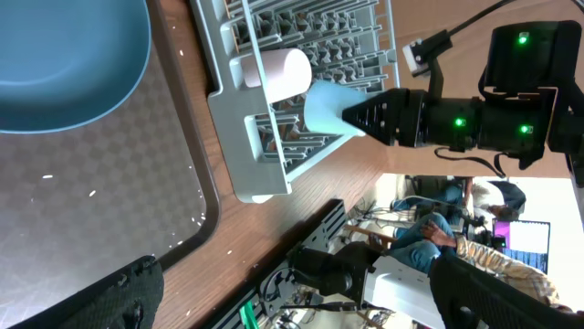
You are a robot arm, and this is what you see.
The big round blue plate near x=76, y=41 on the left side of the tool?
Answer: yes
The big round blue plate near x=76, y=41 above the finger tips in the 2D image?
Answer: yes
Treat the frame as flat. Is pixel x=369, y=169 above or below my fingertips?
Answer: above
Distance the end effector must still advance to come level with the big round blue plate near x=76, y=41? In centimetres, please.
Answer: 22.8
